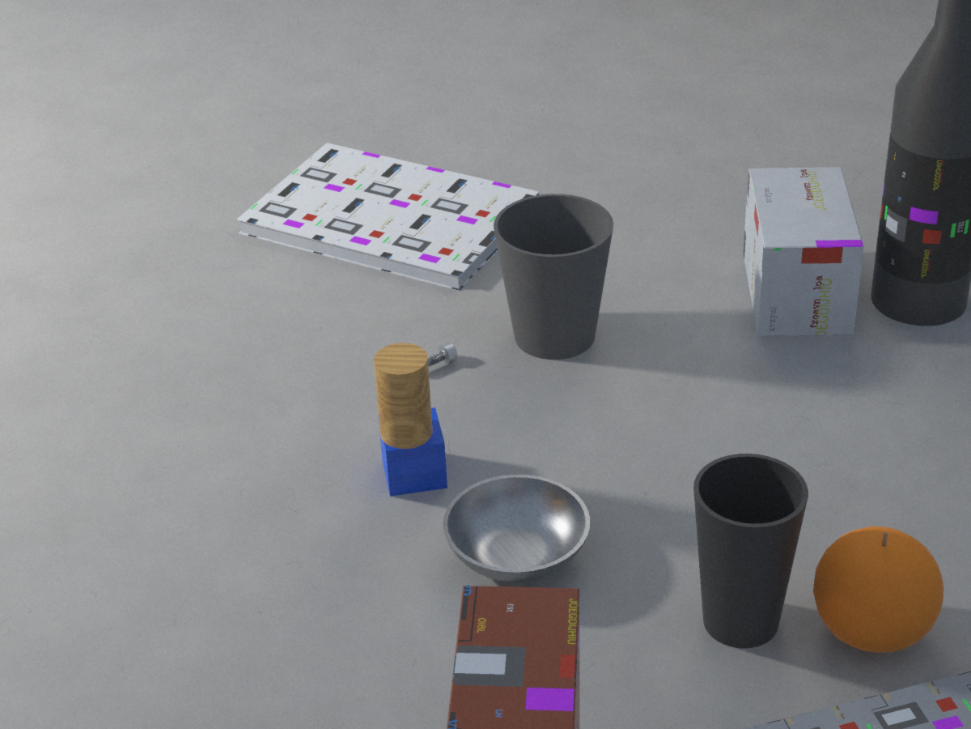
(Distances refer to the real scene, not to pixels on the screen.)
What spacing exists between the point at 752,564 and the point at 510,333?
394 millimetres

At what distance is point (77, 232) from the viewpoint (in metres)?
1.508

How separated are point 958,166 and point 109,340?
2.208ft

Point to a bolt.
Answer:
(443,355)

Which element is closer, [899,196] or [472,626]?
[472,626]

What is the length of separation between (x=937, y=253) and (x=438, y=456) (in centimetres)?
42.5

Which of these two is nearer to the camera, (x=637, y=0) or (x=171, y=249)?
(x=171, y=249)

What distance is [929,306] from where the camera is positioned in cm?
133.8

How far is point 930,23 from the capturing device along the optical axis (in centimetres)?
179.0

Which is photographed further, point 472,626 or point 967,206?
point 967,206

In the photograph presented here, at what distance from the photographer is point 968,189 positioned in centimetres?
128.0

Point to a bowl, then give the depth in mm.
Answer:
[516, 527], 1166 mm

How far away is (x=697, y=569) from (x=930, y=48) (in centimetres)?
42.2

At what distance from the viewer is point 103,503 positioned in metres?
1.208

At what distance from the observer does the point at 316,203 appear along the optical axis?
1.505m

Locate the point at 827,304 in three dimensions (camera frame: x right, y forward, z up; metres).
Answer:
(0.265, 1.325, 0.046)

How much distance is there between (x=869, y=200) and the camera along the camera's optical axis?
1.506m

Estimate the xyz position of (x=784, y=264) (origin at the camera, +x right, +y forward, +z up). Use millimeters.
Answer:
(228, 1304, 76)

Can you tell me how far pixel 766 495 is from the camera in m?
1.062
